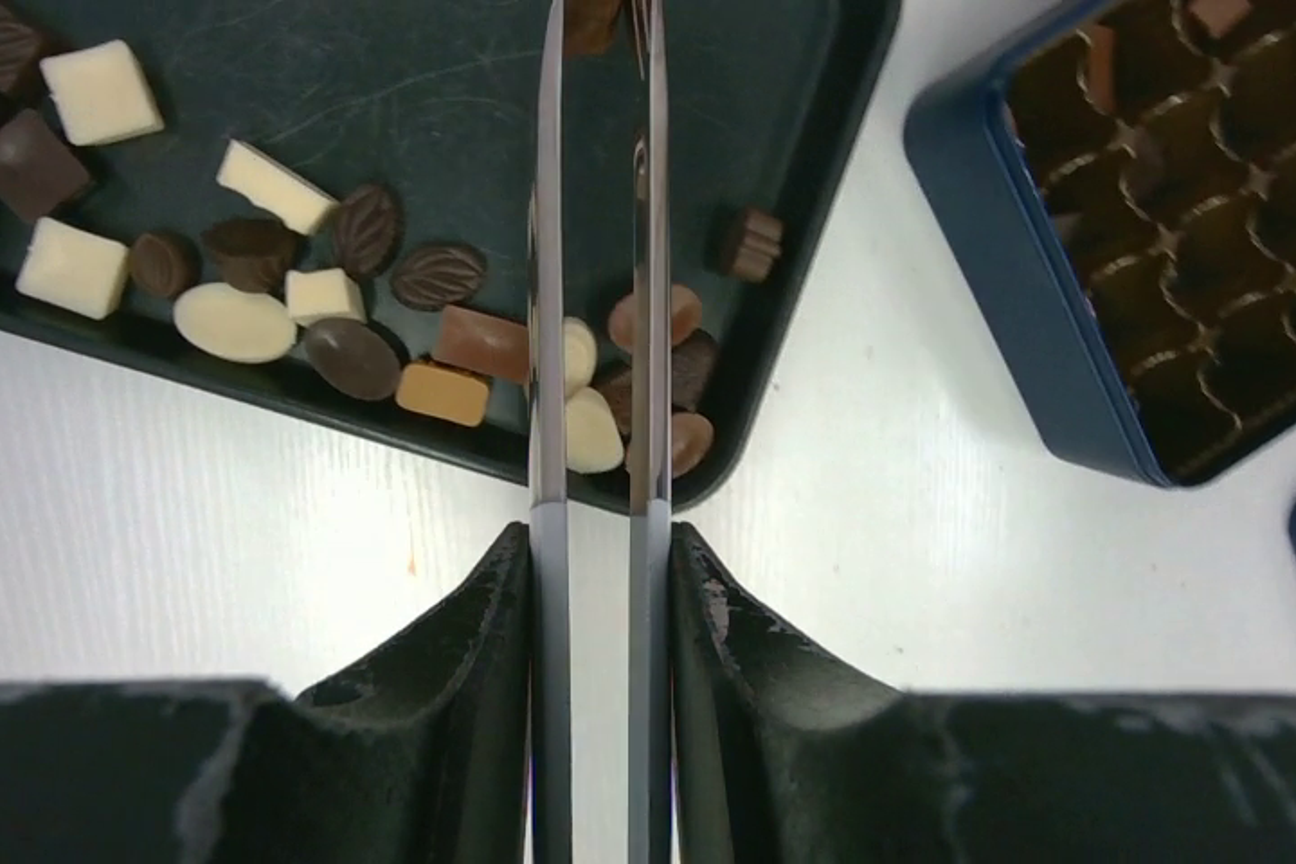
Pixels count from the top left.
What's the as-the-crow-flies distance from the black rectangular tray at (380, 90) to the gold gridded insert at (1197, 153)? ~12.2 inches
Tell me if the chocolate at (440, 274) would slide into a 2 inches opening without touching the sides. Return a boolean. true
